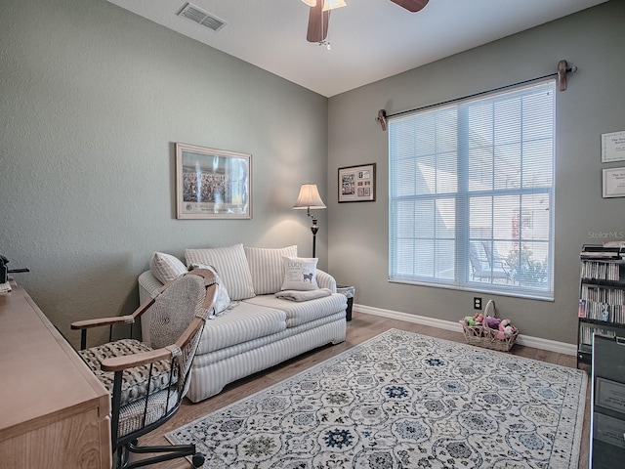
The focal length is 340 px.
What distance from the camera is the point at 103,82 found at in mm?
2643

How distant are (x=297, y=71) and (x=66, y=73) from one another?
7.34 ft

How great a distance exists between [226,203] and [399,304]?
228 centimetres

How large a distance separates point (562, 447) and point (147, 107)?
3.58 m

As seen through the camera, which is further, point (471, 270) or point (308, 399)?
point (471, 270)

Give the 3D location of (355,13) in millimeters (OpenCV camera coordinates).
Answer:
(353, -1798, 2791)

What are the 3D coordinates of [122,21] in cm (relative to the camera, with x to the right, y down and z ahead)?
(-151, -169, 273)

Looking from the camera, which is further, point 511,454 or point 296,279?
point 296,279

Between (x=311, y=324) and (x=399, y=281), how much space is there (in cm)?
154

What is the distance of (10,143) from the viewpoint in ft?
7.37

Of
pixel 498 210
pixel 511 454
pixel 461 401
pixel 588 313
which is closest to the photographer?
pixel 511 454

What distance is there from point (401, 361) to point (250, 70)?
10.6 ft

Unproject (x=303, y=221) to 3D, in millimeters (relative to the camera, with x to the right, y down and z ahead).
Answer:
(-118, -168, 4367)

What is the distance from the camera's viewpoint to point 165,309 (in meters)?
1.74

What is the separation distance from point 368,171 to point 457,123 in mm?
1122

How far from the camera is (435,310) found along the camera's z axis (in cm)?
375

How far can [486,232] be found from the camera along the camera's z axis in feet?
11.3

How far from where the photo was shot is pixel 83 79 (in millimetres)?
2545

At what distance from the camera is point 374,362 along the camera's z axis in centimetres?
277

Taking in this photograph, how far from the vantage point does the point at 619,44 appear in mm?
2689

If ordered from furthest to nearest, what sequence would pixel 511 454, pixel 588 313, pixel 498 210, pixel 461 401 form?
pixel 498 210
pixel 588 313
pixel 461 401
pixel 511 454

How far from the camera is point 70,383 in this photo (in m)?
0.81
